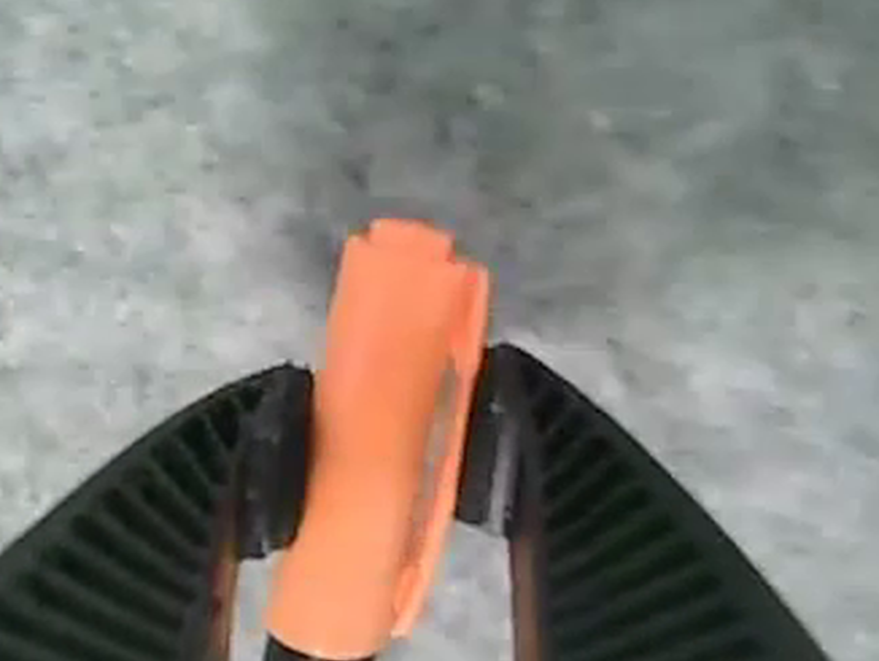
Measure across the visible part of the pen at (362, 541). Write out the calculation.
True size ≈ 1.5 cm
Endpoints: (300, 528), (437, 557)
Apparent size = √((437 - 300)² + (557 - 528)²) = 140 px
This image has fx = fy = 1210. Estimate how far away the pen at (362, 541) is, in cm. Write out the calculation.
Depth = focal length × true size / apparent size = 1210 × 1.5 / 140 = 13.0 cm
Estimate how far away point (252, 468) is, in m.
0.11
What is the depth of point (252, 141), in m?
0.13
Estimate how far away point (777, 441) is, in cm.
13.6
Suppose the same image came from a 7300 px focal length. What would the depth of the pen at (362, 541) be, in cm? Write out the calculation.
Depth = focal length × true size / apparent size = 7300 × 1.5 / 140 = 78.2 cm
